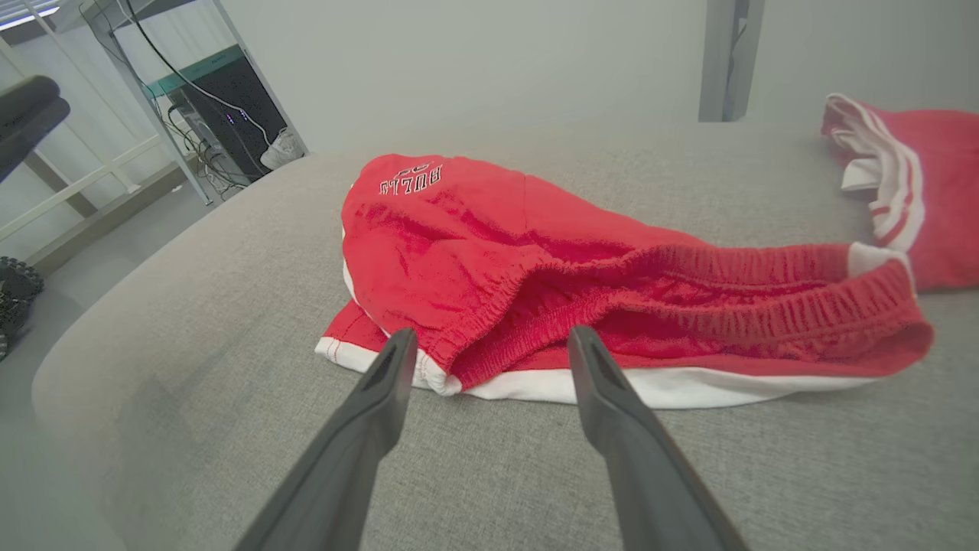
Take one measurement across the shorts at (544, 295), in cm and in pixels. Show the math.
Actual size ≈ 27.0 cm
Endpoints: (343, 251), (895, 373)
Size in pixels = √((895 - 343)² + (373 - 251)²) = 565 px
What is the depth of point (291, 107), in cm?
92.7
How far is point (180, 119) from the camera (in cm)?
131.4
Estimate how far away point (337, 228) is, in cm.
33.8
